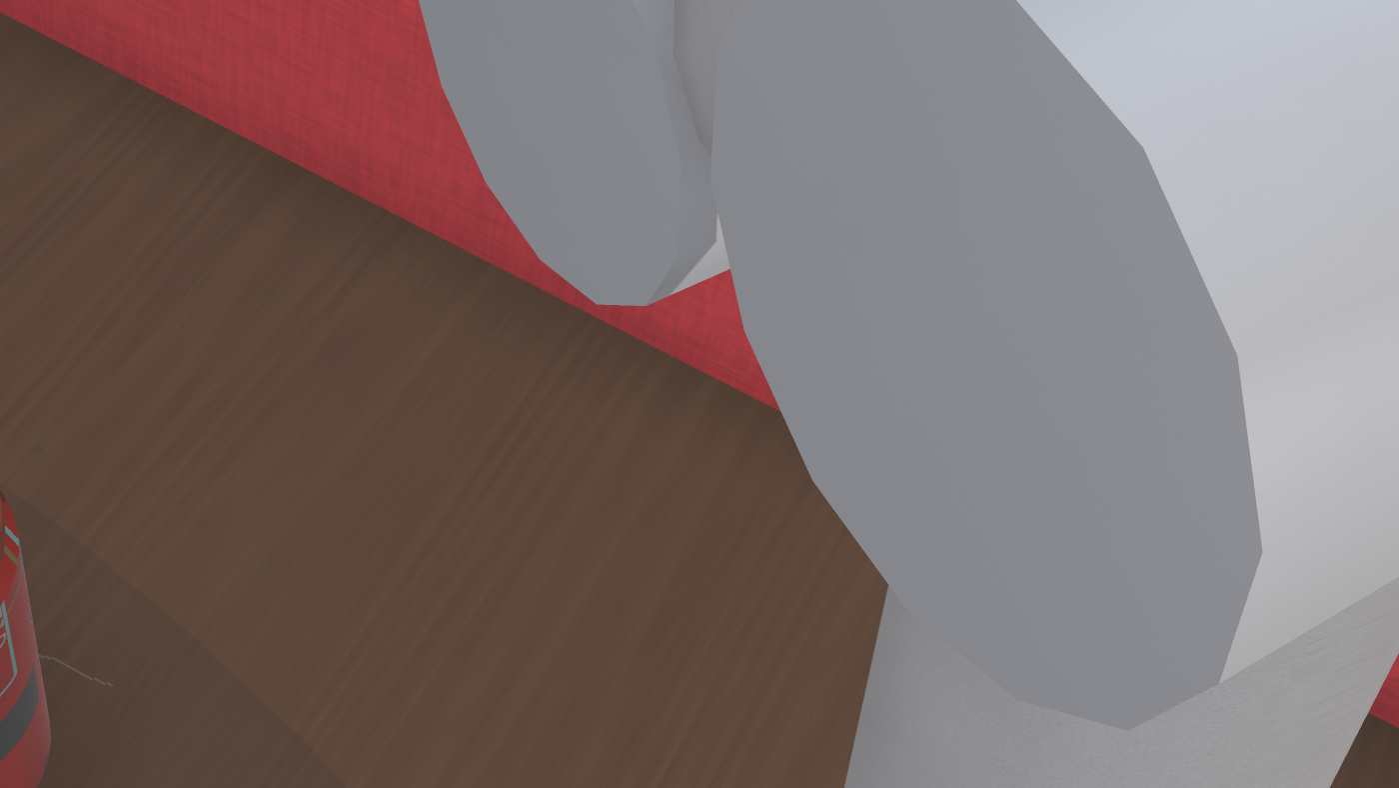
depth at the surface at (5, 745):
27.1 inches
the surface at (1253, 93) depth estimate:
9.2 inches
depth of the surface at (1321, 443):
9.3 inches
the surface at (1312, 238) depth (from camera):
9.2 inches
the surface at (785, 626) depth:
32.0 inches
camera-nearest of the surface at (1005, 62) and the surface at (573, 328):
the surface at (1005, 62)
